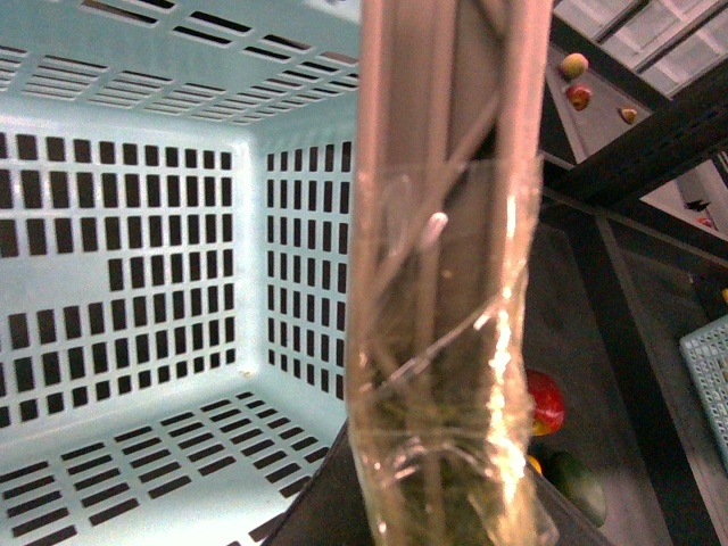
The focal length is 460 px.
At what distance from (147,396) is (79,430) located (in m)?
0.045

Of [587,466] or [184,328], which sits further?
[587,466]

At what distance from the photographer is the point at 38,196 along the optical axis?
0.261 metres

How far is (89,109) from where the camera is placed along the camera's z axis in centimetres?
26.3

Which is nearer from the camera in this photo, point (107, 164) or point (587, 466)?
point (107, 164)

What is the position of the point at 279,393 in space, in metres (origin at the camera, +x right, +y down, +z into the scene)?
(-0.066, 0.089, 0.354)

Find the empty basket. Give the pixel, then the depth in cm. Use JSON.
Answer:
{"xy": [138, 226], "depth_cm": 30.2}

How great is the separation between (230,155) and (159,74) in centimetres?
12.2

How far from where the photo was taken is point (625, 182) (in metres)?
0.881

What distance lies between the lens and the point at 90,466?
27.0 cm

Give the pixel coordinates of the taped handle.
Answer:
(444, 296)

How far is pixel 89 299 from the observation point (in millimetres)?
289

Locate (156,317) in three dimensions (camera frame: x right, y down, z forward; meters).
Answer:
(-0.146, 0.027, 0.319)

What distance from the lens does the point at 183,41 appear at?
0.581 feet

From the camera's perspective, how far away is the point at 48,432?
28.0 centimetres

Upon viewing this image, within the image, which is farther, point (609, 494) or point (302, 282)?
point (609, 494)

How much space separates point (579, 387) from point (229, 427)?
65.1 centimetres

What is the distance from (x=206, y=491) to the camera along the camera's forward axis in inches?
10.10

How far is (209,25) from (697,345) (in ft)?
3.918
